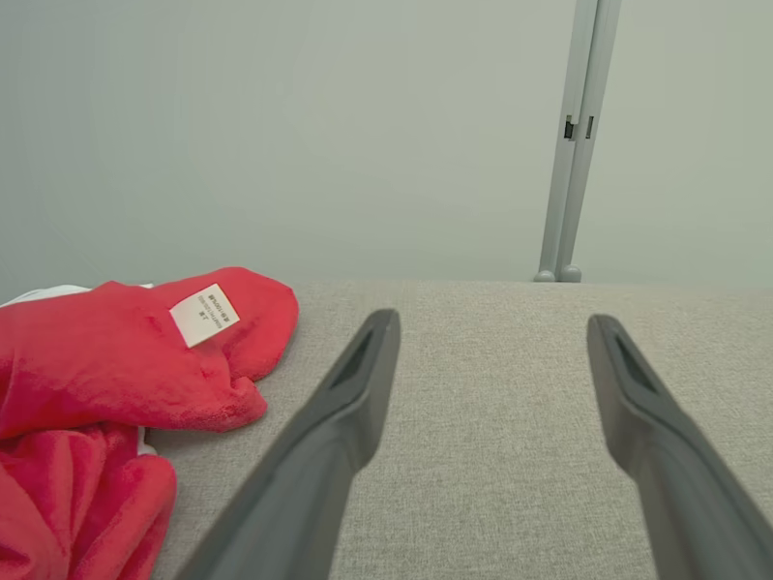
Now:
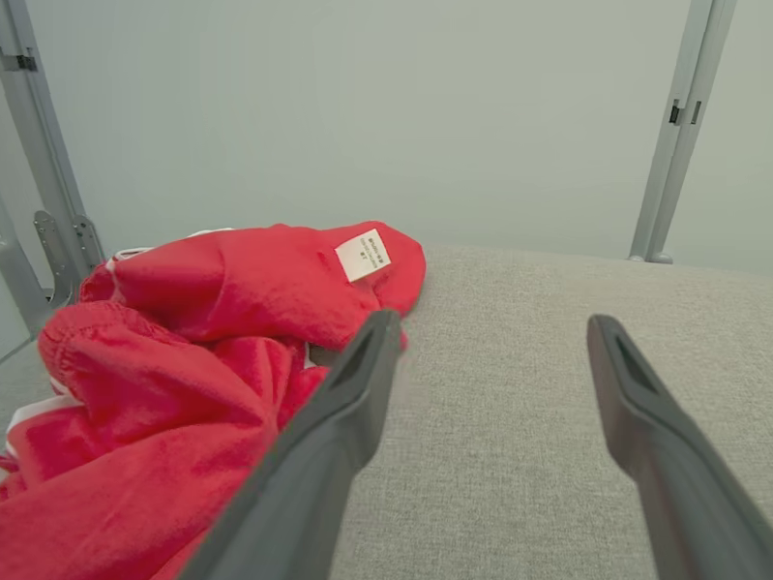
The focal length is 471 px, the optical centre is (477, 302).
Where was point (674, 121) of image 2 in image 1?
[569, 137]
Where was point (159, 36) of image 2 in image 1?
[0, 64]
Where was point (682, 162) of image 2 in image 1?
[580, 176]
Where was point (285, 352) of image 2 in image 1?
[98, 446]
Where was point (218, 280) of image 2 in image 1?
[5, 369]
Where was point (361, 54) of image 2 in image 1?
[235, 77]
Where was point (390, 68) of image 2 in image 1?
[269, 91]
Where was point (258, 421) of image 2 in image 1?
[25, 559]
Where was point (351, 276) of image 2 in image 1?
[190, 340]
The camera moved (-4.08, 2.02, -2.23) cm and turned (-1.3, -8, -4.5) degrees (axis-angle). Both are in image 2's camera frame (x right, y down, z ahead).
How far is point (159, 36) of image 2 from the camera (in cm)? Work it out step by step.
Match in image 1: (0, 64)
Lens distortion: too large to triangulate
Depth by eye ≈ 64.0 cm
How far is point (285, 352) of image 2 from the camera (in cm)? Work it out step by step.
Match in image 1: (98, 446)
Lens distortion: too large to triangulate
Depth by eye ≈ 24.4 cm
